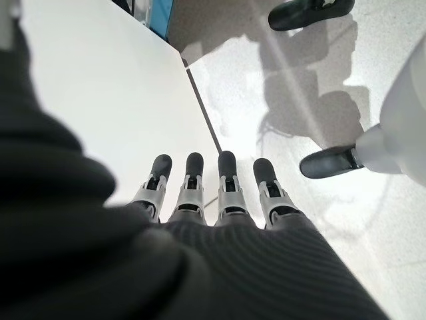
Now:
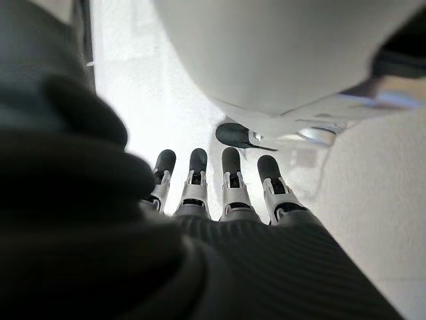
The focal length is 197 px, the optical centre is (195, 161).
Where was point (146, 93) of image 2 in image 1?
[232, 118]
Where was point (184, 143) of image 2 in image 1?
[292, 161]
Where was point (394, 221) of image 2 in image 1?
out of view
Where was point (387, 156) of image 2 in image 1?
out of view
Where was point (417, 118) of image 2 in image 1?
out of view
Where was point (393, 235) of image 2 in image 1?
out of view
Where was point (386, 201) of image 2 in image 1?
out of view
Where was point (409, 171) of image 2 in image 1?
out of view
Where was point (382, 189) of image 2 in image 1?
out of view
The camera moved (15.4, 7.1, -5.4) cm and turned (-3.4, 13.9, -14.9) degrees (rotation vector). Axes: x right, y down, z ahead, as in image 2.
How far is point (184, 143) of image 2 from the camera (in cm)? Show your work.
Match in image 1: (292, 161)
Lens distortion: small
Without the rotation = (292, 161) rotated by (3.4, -13.9, 14.9) degrees = (237, 167)
Shift in x = 237 - 184 = 53 px
Pixels from centre = 237 - 195 = 42 px
Depth = (focal length * move right - pixels from centre * move ahead) / shift = (197 * 15.4 - 42 * (-5.4)) / 53 = (3033.8 - (-226.8)) / 53 = 3260.6 / 53 = 61.5 cm
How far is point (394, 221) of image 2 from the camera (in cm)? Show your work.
Match in image 1: out of view, so can't triangulate
Estimated depth ~ 49.6 cm
